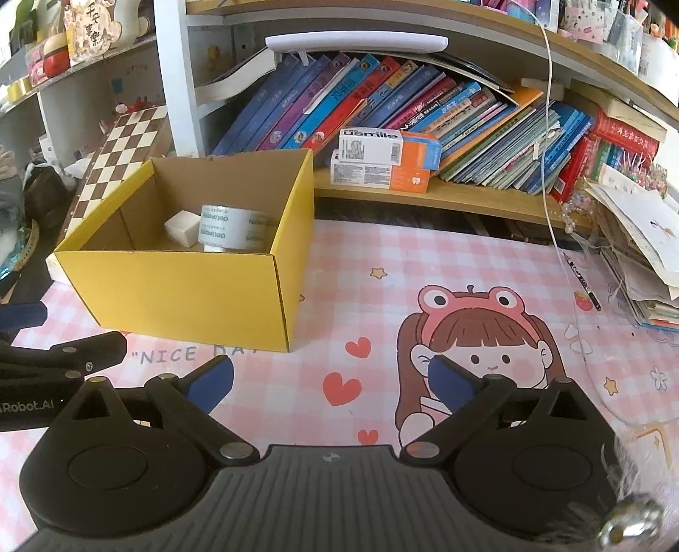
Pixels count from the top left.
- Tell me how far into the scene the point at x=460, y=315 sits, measured from the camera.
- ~33 cm
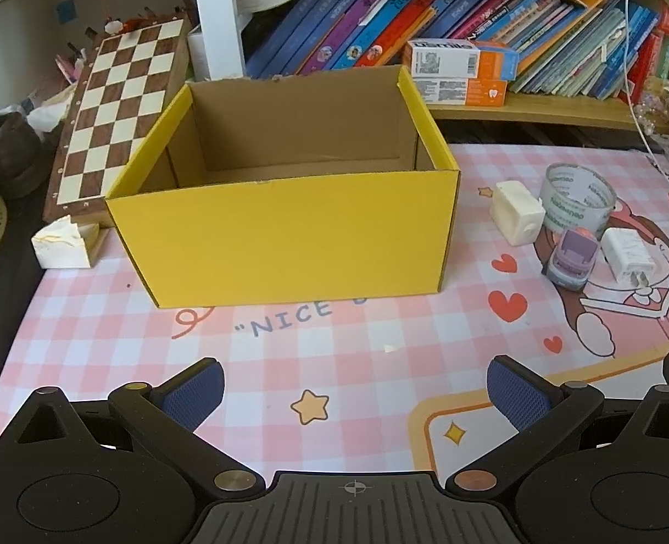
- Tell me how far into the scene the point at x=194, y=182 sits, measured from the camera.
- ~43 cm
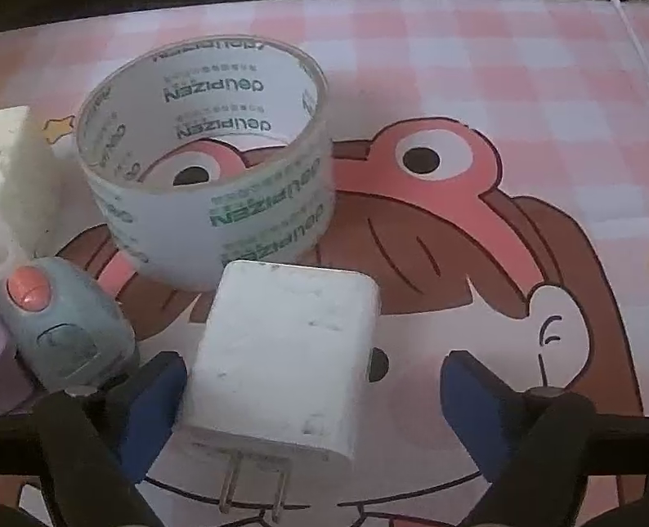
- Tell me how far into the scene the point at x=637, y=130 sits, measured from the camera.
- ~23 cm
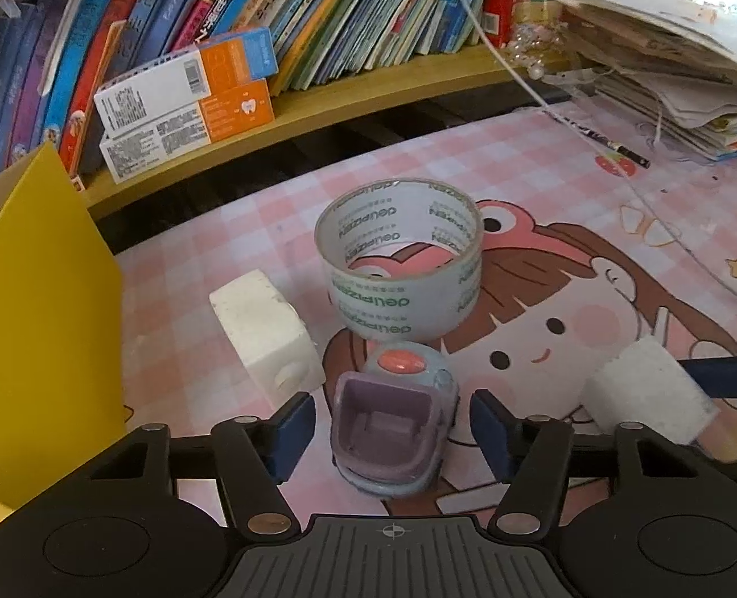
- Tell me how far into the scene the point at x=273, y=427 sits, measured from the camera.
- ~11 cm
